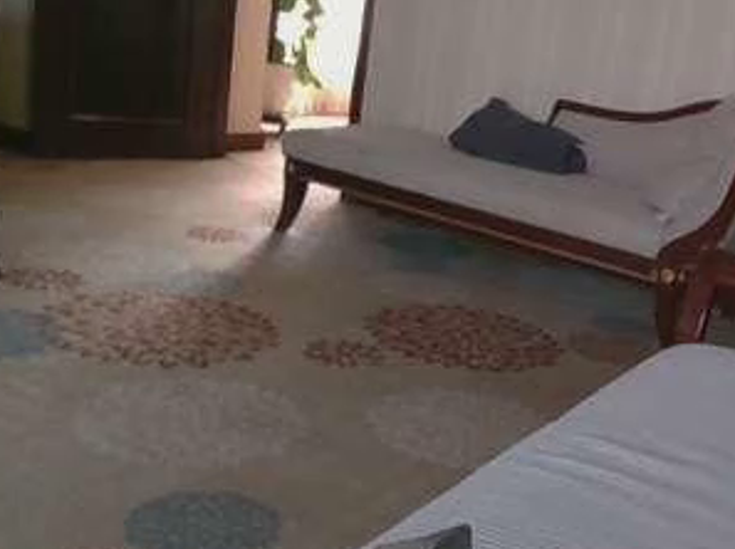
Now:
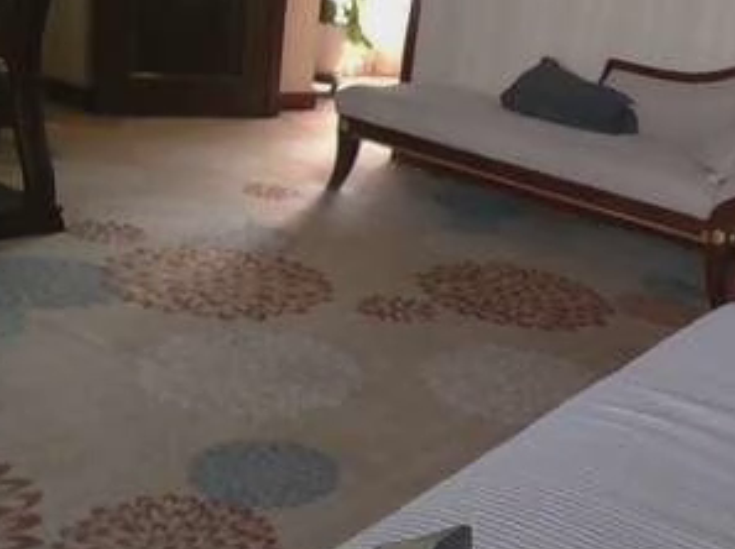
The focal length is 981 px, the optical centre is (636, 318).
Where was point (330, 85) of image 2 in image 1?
[278, 125]
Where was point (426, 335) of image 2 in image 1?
[374, 379]
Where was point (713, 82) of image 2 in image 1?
[660, 122]
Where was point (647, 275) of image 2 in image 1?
[597, 314]
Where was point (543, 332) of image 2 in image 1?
[492, 374]
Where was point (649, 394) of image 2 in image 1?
[590, 442]
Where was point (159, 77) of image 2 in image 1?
[102, 120]
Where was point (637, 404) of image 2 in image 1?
[577, 452]
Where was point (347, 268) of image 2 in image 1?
[293, 312]
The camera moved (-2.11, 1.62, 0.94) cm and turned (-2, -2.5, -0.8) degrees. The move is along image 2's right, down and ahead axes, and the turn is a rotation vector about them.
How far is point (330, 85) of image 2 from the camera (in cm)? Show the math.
Same point in image 1: (278, 125)
Lens distortion: small
With the camera's turn undone = (278, 125) rotated by (2, 2.5, 0.8) degrees = (326, 88)
Shift in x = 326 - 330 = -4 px, too small to triangulate
Depth by eye ≈ 493.8 cm
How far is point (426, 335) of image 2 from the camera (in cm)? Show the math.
Same point in image 1: (374, 379)
Lens distortion: small
With the camera's turn undone = (374, 379) rotated by (2, 2.5, 0.8) degrees = (419, 341)
Shift in x = 419 - 426 = -7 px, too small to triangulate
Depth by eye ≈ 232.4 cm
